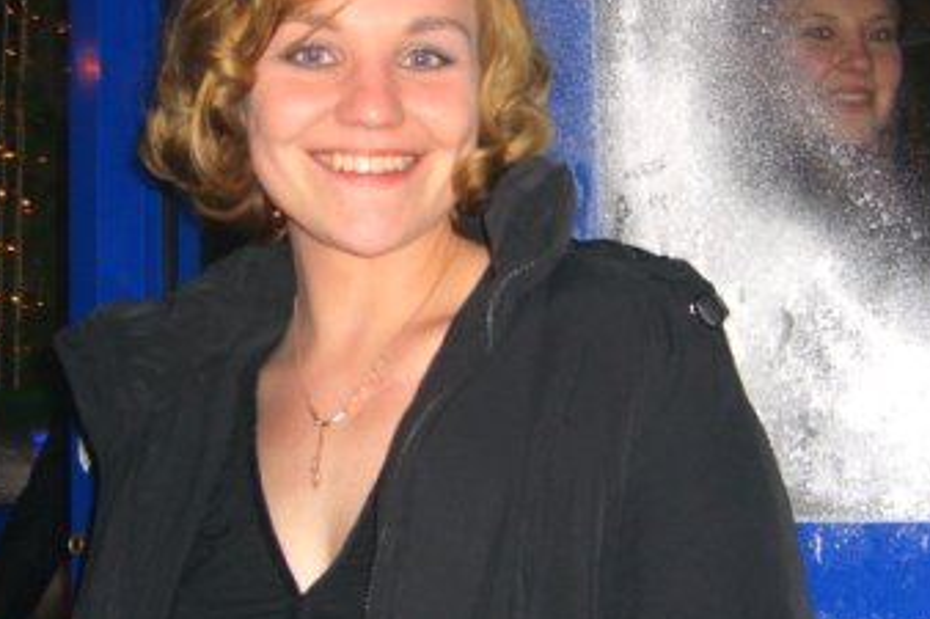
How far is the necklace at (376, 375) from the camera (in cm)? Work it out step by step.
Endpoints: (433, 287), (310, 485)
True size: about 14.3 cm
Size in the image = sqrt((433 - 310)^2 + (485 - 287)^2) = 233 px
Focal length: about 1810 px
Depth = focal length * true size / size in the image = 1810 * 14.3 / 233 = 111.1 cm
